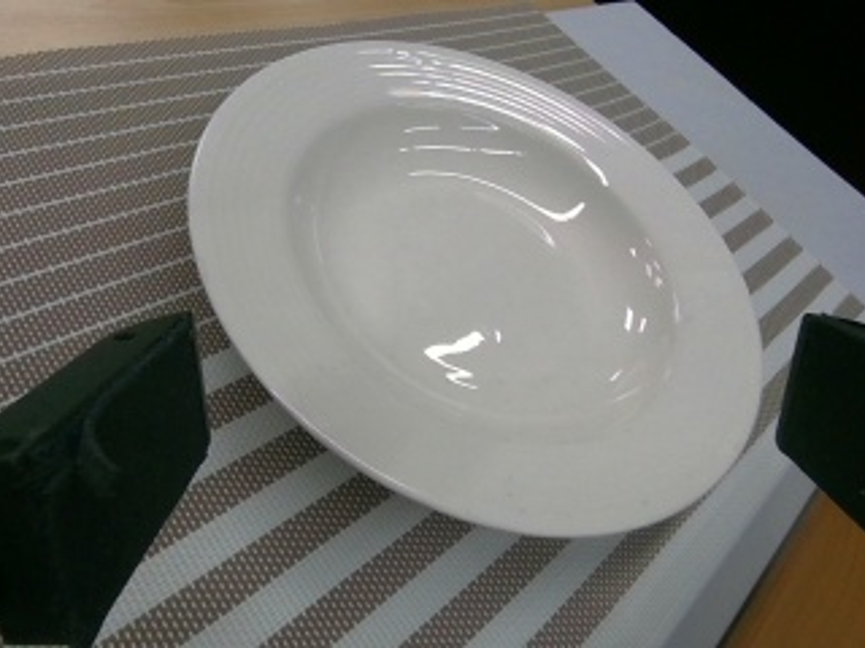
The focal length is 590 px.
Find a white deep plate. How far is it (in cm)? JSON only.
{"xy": [471, 276], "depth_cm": 23.7}
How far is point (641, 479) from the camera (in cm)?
17.5
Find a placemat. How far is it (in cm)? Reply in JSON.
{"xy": [25, 152], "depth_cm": 20.6}
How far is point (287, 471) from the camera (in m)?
0.174
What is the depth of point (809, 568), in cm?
21.2
